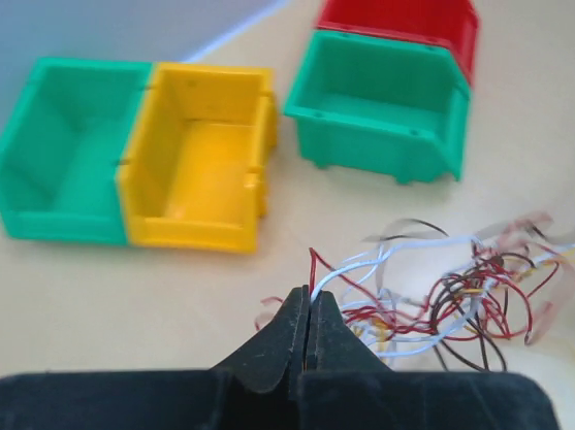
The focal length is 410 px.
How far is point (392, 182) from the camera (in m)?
0.434
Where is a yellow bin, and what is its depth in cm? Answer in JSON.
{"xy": [192, 183], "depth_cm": 43.1}
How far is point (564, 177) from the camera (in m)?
0.433
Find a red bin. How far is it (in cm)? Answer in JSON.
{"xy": [440, 23], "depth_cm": 49.4}
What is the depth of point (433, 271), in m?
0.392
